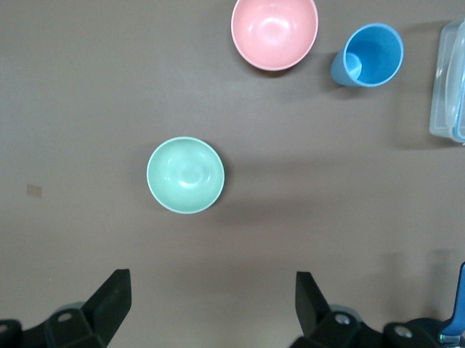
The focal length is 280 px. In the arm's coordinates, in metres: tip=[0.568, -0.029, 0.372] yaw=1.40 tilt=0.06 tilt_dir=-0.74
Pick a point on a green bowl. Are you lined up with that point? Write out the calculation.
Green bowl: at (184, 168)
Spot straight below the gripper: (233, 172)
Error right in the image: about -0.092 m
Error up in the image: about 0.010 m
Image right, in the arm's axes = (cos(yaw), sin(yaw)) = (cos(1.40), sin(1.40)) = (0.170, 0.985)
Image up, in the arm's axes = (-sin(yaw), cos(yaw)) = (-0.985, 0.170)
Move = error right * image right + error up * image up = -0.092 * (0.170, 0.985) + 0.010 * (-0.985, 0.170) = (-0.025, -0.089) m
New position = tip + move = (0.568, -0.029) + (-0.025, -0.089) = (0.543, -0.118) m
Length of the move = sqrt((-0.025)^2 + (-0.089)^2) = 0.092 m
Lined up (within 0.02 m)? 0.092 >= 0.02, so no
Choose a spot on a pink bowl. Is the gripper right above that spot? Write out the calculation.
Pink bowl: at (273, 32)
Spot straight below the gripper: (233, 172)
Error right in the image: about 0.072 m
Error up in the image: about 0.245 m
Image right, in the arm's axes = (cos(yaw), sin(yaw)) = (cos(1.40), sin(1.40)) = (0.170, 0.985)
Image up, in the arm's axes = (-sin(yaw), cos(yaw)) = (-0.985, 0.170)
Move = error right * image right + error up * image up = 0.072 * (0.170, 0.985) + 0.245 * (-0.985, 0.170) = (-0.229, 0.113) m
New position = tip + move = (0.568, -0.029) + (-0.229, 0.113) = (0.339, 0.084) m
Length of the move = sqrt((-0.229)^2 + 0.113^2) = 0.255 m
Lined up (within 0.02 m)? 0.255 >= 0.02, so no
